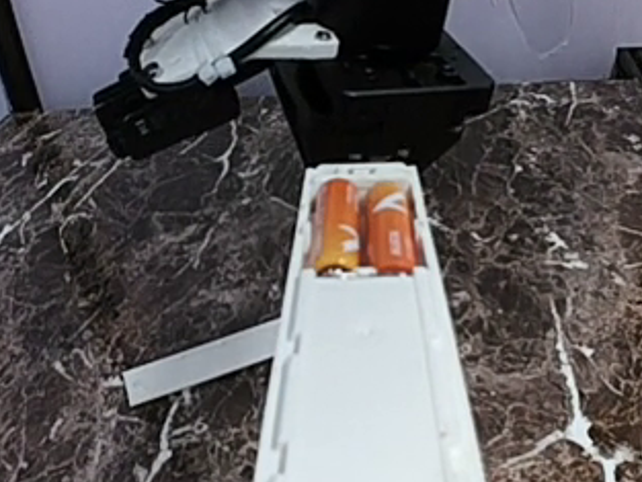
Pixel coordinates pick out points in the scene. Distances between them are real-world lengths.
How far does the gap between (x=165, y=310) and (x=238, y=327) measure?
0.057 metres

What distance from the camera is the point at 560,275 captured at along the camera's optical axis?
43.2 cm

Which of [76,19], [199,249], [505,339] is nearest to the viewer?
[505,339]

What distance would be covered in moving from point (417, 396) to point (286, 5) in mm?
198

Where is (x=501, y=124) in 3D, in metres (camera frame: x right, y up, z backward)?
(0.159, 0.101, -0.598)

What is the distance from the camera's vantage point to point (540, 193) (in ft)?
1.657

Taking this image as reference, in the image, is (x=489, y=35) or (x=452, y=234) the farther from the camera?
(x=489, y=35)

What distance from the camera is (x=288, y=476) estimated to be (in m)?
0.084

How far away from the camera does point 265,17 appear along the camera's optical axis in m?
0.252

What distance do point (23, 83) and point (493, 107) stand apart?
58.7 centimetres

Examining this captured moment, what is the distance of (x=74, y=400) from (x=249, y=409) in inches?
4.32

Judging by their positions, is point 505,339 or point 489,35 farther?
point 489,35

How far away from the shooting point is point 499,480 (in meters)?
0.322

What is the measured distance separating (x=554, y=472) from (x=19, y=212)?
491 millimetres

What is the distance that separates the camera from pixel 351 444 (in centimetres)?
8.9

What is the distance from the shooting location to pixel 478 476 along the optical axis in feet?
0.270

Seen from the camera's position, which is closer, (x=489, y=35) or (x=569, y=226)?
(x=569, y=226)

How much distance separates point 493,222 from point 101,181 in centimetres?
34.8

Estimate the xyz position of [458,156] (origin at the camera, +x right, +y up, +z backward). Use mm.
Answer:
(112, 68, -565)

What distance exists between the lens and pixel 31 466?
36.5cm

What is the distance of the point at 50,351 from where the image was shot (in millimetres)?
442

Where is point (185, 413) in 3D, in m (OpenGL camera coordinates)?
(-0.076, -0.098, -0.388)

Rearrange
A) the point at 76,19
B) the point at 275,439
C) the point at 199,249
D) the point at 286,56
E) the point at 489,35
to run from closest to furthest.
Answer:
the point at 275,439
the point at 286,56
the point at 199,249
the point at 489,35
the point at 76,19
